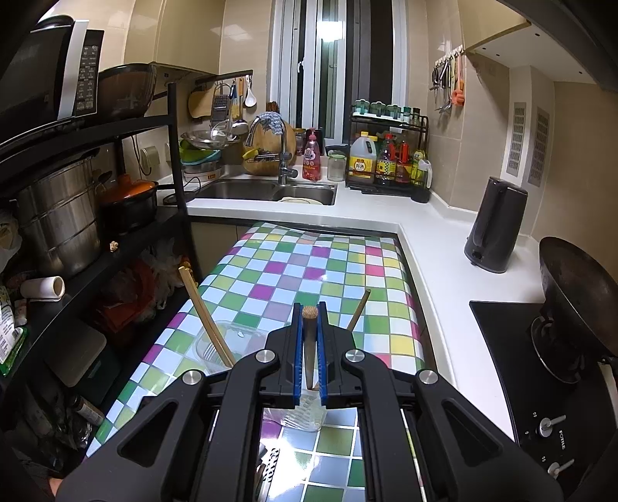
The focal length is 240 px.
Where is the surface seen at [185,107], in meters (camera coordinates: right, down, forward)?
(-0.769, -0.912, 1.133)

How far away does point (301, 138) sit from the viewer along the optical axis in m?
1.205

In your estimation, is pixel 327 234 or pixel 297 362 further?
pixel 327 234

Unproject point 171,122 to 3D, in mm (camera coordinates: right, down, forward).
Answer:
(-486, -464, 643)

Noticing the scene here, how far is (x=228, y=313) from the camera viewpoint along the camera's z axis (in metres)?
0.458

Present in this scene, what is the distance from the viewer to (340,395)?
65 mm

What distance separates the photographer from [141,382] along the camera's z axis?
28.6 centimetres

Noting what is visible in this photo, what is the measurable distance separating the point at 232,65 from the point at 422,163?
46.71 inches

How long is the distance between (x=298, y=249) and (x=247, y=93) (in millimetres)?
1044

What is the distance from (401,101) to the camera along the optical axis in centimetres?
106.5

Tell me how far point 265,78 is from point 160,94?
680 mm

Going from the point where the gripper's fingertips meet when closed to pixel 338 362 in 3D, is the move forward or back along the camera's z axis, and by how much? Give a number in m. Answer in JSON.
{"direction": "back", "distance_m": 0.050}

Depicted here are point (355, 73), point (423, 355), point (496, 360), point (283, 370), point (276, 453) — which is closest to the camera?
point (283, 370)

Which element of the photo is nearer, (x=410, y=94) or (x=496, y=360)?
(x=496, y=360)

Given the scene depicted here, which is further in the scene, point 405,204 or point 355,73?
point 355,73

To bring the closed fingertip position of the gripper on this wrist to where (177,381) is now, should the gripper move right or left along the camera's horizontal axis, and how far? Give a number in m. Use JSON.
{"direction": "left", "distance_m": 0.044}

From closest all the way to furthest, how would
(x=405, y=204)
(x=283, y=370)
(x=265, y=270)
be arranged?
(x=283, y=370)
(x=265, y=270)
(x=405, y=204)

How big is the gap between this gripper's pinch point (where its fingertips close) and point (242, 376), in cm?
6.6

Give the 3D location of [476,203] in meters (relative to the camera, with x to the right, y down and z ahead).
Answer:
(0.679, -0.199, 0.767)

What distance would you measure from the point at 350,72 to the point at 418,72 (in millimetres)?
389

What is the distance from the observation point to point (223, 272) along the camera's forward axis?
574 millimetres

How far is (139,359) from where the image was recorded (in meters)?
0.612

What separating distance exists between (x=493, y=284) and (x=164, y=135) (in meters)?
1.582

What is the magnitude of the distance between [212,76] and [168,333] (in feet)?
4.682

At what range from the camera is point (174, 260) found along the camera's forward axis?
37.33 inches

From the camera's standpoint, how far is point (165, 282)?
89.3 centimetres

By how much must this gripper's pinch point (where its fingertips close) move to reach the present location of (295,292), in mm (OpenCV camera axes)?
(-30, 52, 401)
